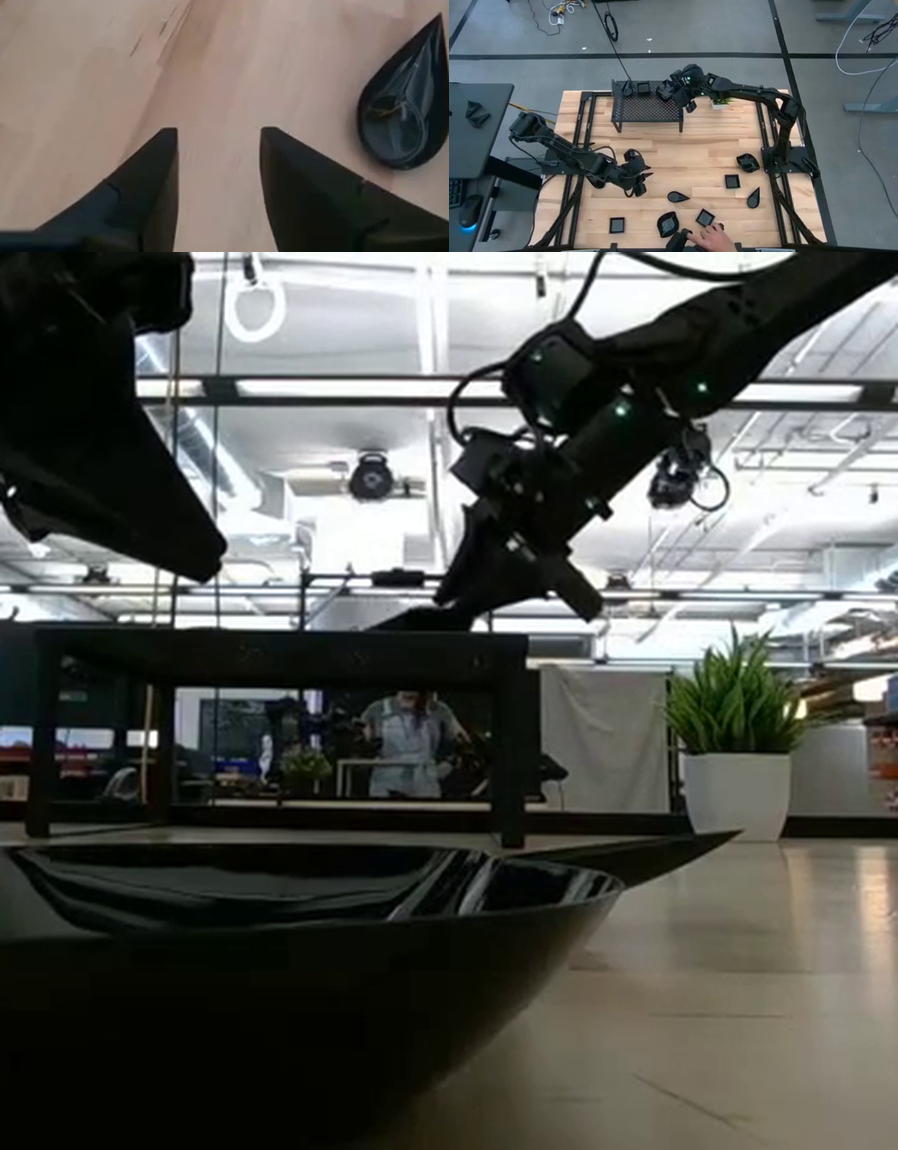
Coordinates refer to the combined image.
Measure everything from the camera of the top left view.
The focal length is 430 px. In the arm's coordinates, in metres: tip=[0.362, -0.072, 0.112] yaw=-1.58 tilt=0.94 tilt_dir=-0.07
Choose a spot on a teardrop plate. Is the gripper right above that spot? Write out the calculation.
Teardrop plate: pixel (406, 99)
Where the gripper would land: (184, 245)
Offset right in the picture ≈ 0.120 m
Offset up in the picture ≈ 0.074 m
Picture right, in the arm's axes = (cos(yaw), sin(yaw)) = (cos(-1.58), sin(-1.58)) = (-0.009, -1.000)
Picture up, in the arm's axes = (-sin(yaw), cos(yaw)) = (1.000, -0.009)
Move = offset right * picture right + offset up * picture up = 0.120 * (-0.009, -1.000) + 0.074 * (1.000, -0.009) = (0.073, -0.121) m
Target = tip + move = (0.362, -0.072) + (0.073, -0.121) = (0.435, -0.193) m
Distance to move = sqrt(0.073^2 + (-0.121)^2) = 0.141 m
Lined up (within 0.02 m)? 0.141 >= 0.02, so no
